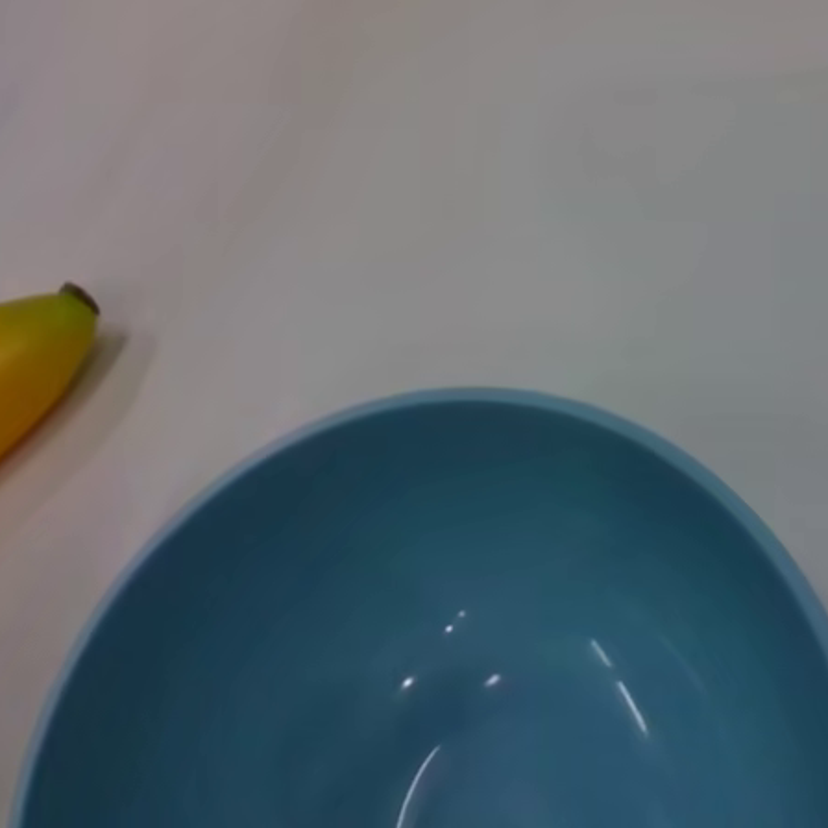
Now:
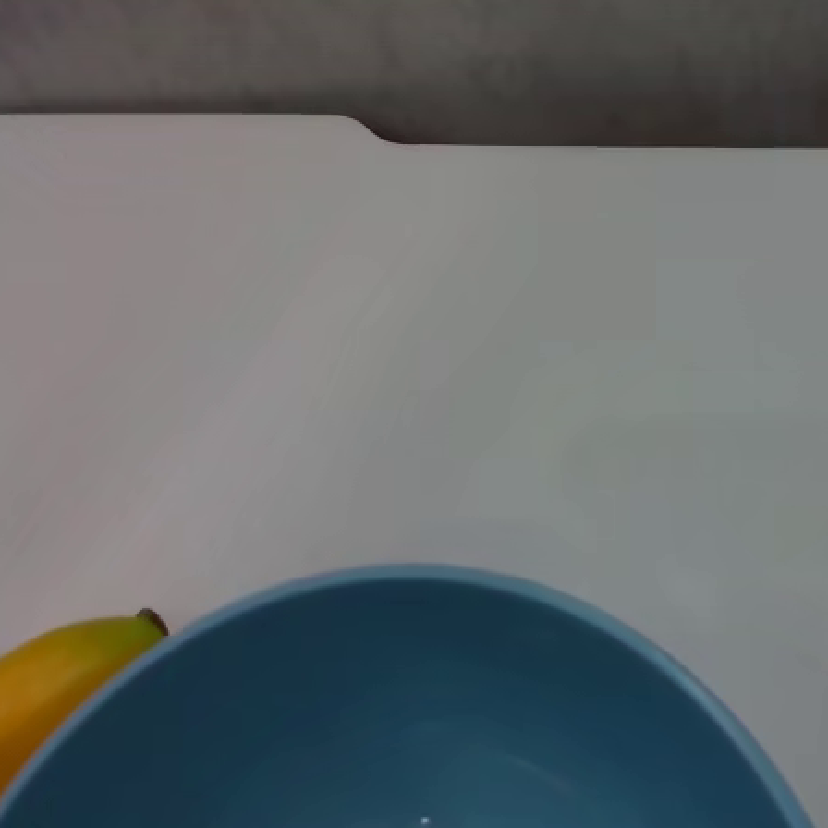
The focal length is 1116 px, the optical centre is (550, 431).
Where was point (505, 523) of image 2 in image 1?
[477, 149]
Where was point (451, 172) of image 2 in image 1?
out of view
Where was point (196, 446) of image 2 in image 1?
[108, 98]
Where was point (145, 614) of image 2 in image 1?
[68, 289]
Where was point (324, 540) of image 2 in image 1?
[268, 190]
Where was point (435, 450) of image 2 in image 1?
[386, 72]
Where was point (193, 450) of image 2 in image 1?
[105, 102]
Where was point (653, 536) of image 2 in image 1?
[654, 145]
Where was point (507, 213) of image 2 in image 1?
out of view
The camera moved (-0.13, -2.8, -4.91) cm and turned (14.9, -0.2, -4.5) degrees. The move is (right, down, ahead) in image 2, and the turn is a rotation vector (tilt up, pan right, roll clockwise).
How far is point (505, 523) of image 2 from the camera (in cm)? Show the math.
Match in image 1: (477, 149)
Lens distortion: small
Without the rotation = (477, 149) rotated by (-14.9, 0.2, 4.5) degrees = (494, 440)
Parallax in y = 440 - 523 = -83 px
Pixels from centre = 440 - 431 = 9 px
Depth = (focal length × move down - pixels from centre × move ahead) / parallax = (1116 × (-2.8) - 9 × (-4.91)) / (-83) = (-3124.8 - (-44.19)) / (-83) = -3080.61 / (-83) = 37.1 cm
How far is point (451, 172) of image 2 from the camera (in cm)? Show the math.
Match in image 1: out of view, so can't triangulate
Depth ≈ 52.7 cm
